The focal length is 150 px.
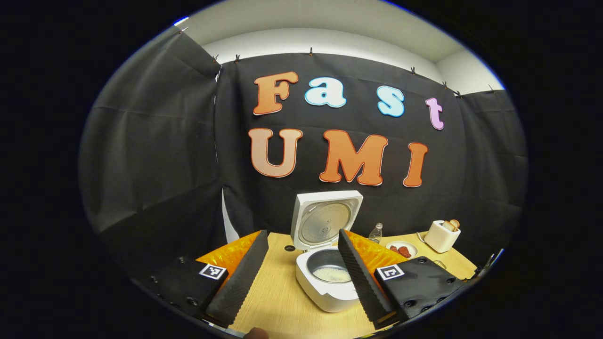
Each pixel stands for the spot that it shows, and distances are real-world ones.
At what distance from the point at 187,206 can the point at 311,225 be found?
592 millimetres

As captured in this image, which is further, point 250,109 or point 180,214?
point 250,109

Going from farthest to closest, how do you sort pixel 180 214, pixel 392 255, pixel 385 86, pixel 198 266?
pixel 385 86, pixel 180 214, pixel 392 255, pixel 198 266

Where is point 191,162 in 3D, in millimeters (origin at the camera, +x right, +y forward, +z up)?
(-546, 587, 49)

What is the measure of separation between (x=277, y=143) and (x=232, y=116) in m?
0.357

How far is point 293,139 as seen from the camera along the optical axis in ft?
2.512

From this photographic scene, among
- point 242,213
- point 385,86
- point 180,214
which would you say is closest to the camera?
point 180,214

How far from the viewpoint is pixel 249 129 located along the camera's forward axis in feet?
2.589

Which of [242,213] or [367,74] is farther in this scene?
[242,213]

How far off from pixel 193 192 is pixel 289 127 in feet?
2.052

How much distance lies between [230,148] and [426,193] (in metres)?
1.262

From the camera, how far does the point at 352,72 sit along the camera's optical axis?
643 millimetres

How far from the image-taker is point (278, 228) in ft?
2.961

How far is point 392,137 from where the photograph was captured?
68.2 centimetres

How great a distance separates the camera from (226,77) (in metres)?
0.713

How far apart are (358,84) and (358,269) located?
88.5 centimetres

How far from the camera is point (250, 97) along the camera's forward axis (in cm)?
74.1

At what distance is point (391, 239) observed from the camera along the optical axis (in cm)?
73.4

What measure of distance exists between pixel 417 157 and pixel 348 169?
17.22 inches

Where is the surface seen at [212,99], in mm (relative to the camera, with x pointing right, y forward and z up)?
(-568, 716, 512)

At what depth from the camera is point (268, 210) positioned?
0.884 meters

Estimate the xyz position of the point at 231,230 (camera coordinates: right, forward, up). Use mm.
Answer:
(-525, 935, -486)

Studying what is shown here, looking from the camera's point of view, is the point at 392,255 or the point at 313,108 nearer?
the point at 392,255
